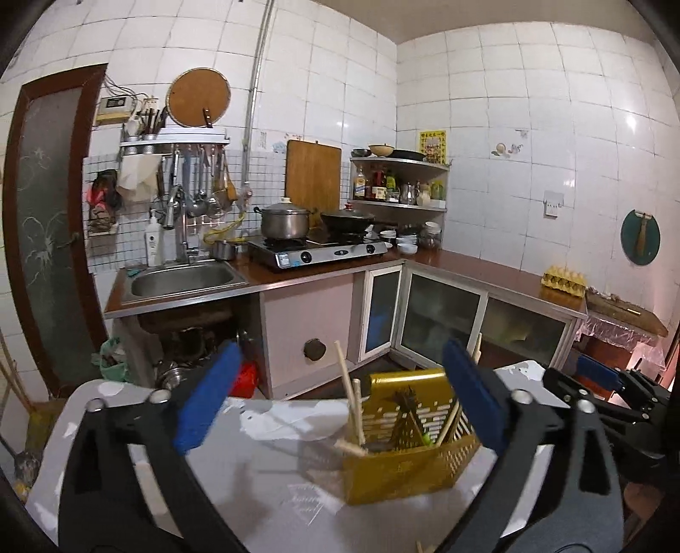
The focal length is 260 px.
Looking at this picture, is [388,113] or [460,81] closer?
[460,81]

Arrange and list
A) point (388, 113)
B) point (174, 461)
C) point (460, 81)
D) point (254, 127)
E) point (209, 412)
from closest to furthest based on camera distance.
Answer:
point (174, 461)
point (209, 412)
point (254, 127)
point (460, 81)
point (388, 113)

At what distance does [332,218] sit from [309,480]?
1.308 m

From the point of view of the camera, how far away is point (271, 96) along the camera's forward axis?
131.3cm

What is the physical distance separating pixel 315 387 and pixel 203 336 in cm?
65.7

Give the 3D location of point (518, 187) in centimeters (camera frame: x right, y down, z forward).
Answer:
(120.1, -56.2, 140.8)

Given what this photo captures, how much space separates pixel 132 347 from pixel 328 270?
912mm

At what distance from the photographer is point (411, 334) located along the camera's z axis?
1.621 meters

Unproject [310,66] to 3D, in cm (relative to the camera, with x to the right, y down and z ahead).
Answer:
(-19.9, -140.5, 140.1)

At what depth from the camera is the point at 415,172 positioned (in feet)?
6.156

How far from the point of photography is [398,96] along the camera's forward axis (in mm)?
1971

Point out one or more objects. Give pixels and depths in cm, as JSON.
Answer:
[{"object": "perforated yellow plastic utensil holder", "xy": [407, 463], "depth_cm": 21.1}, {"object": "stainless-steel sink", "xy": [182, 278], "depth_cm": 97.4}]

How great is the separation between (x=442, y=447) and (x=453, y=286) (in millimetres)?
1230

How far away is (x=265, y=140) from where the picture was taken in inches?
54.40

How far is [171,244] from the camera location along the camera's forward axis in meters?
1.179

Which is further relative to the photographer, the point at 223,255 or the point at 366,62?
the point at 366,62

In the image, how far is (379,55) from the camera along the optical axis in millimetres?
1732

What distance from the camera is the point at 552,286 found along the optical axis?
110.7 cm
